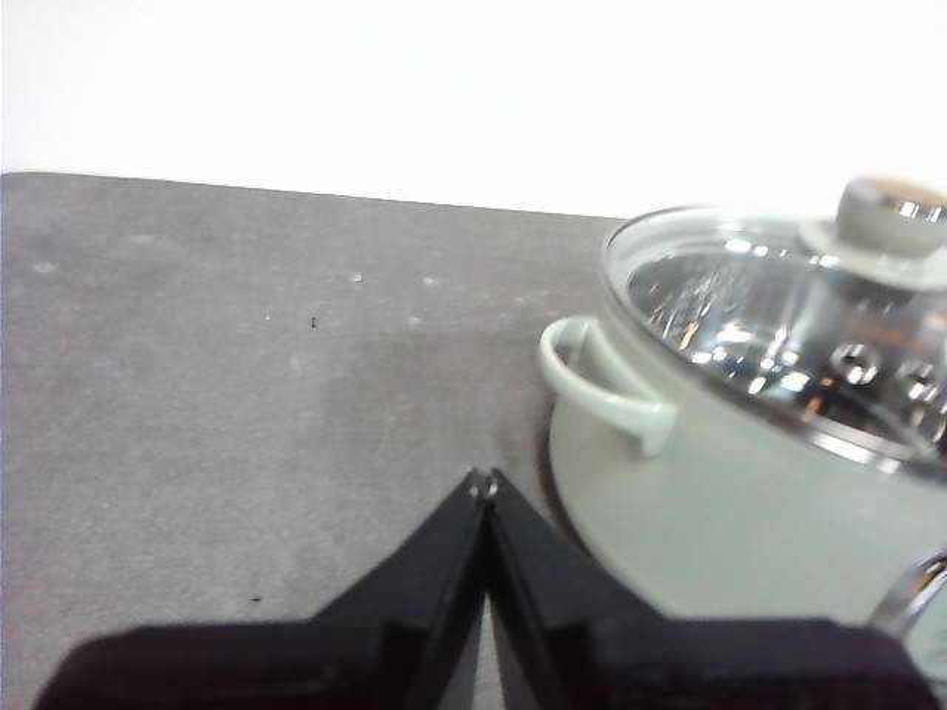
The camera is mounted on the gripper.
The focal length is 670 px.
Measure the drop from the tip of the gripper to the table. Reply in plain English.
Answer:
The drop is 176 mm.
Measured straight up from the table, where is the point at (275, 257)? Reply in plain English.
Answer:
Its height is 0 mm.
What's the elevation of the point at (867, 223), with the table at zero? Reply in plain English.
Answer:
Its height is 185 mm.
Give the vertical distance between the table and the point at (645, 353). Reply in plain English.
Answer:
It's 133 mm up.
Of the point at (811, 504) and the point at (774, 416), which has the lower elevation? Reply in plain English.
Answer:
The point at (811, 504) is lower.
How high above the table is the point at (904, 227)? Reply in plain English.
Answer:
Its height is 189 mm.
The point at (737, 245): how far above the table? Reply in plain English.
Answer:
It's 130 mm up.
